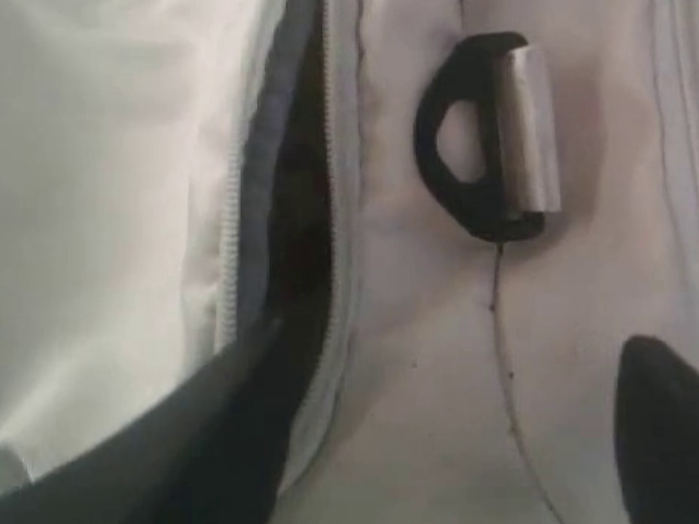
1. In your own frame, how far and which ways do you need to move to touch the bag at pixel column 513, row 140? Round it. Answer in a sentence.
It's 2 cm right, 2 cm up and 8 cm forward.
